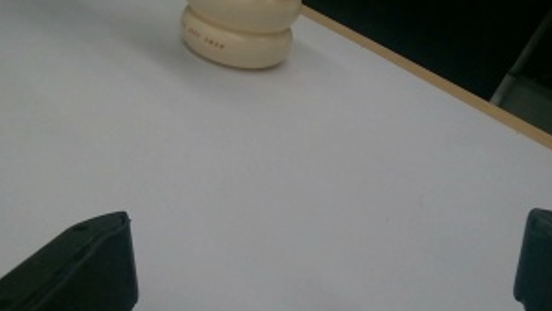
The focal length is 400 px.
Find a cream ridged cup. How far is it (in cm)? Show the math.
Location: (240, 13)
Endpoints: (183, 23), (291, 23)
Apparent size = 291 - 183 = 108 px
True size ≈ 9.3 cm
Distance from the camera = focal length × true size / apparent size = 400 × 9.3 / 108 = 34.4 cm
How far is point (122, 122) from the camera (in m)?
0.26
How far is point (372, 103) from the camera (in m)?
0.37
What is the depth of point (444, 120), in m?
0.38
